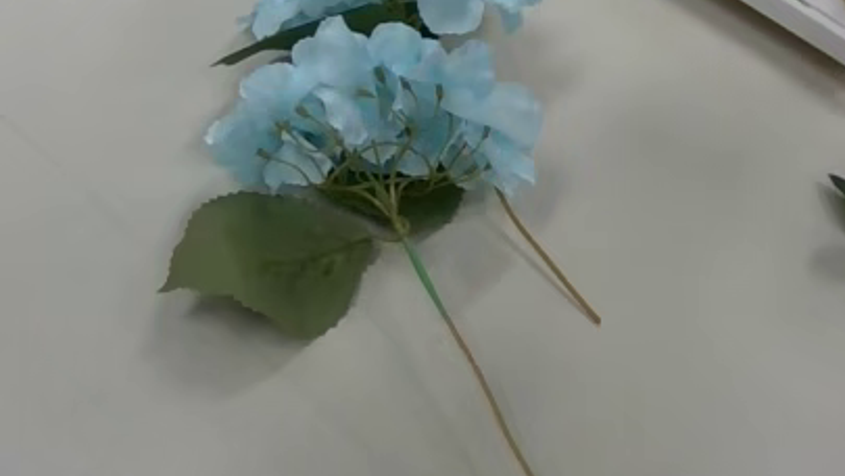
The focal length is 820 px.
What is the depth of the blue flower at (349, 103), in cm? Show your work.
Real size ≈ 15.5 cm
Endpoints: (241, 102), (539, 107)
Size in pixels = √((539 − 241)² + (107 − 102)²) = 298 px
Distance = focal length × real size ÷ size in pixels = 820 × 15.5 ÷ 298 = 42.7 cm
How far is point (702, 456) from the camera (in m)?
0.432
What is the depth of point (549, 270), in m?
0.473
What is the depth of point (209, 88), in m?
0.474
